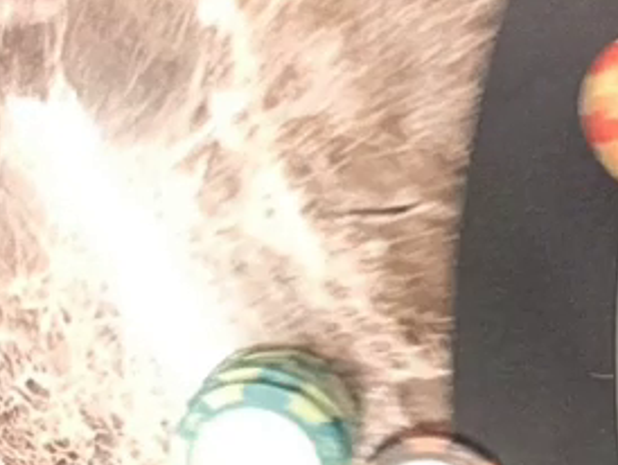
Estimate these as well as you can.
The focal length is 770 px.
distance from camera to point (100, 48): 196mm
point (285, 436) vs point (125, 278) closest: Point (285, 436)
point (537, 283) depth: 178mm
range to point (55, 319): 201mm
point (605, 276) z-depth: 175mm
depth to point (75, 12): 196mm
